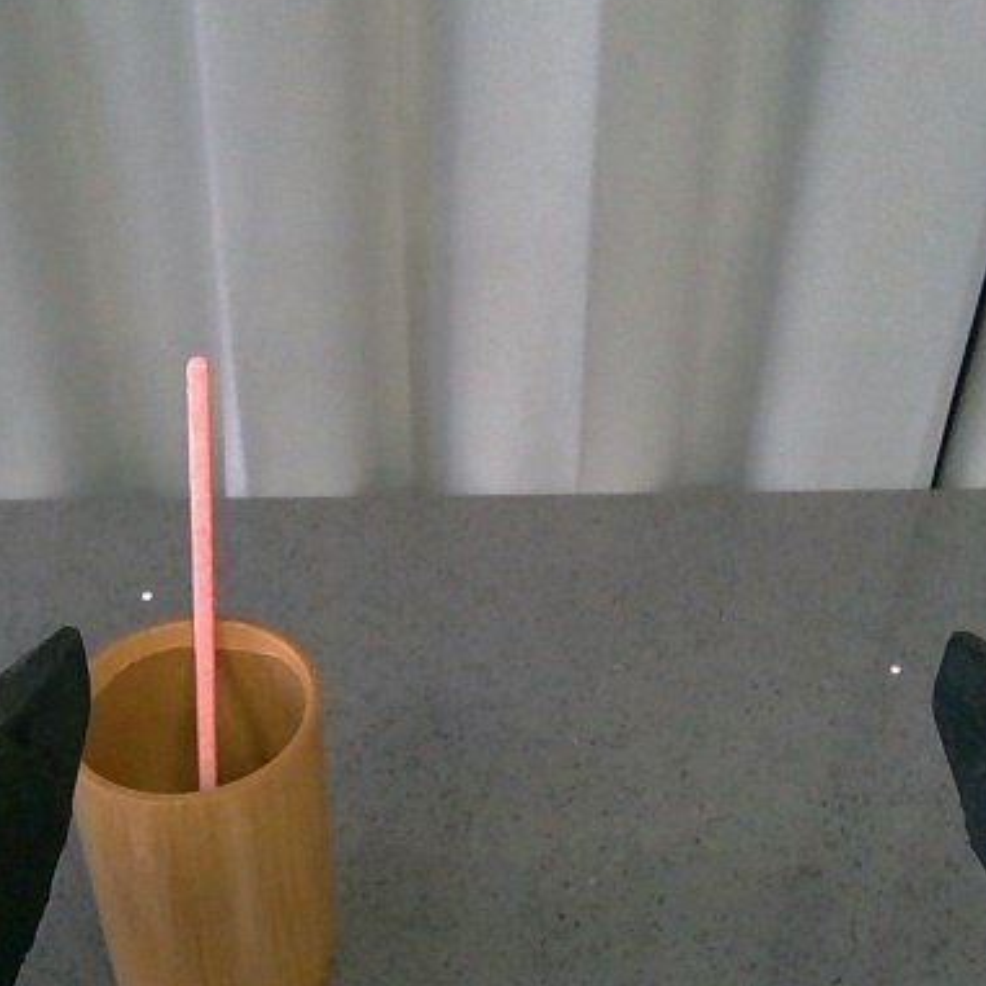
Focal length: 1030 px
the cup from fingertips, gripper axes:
66 millimetres left, then 193 millimetres down, then 117 millimetres forward.
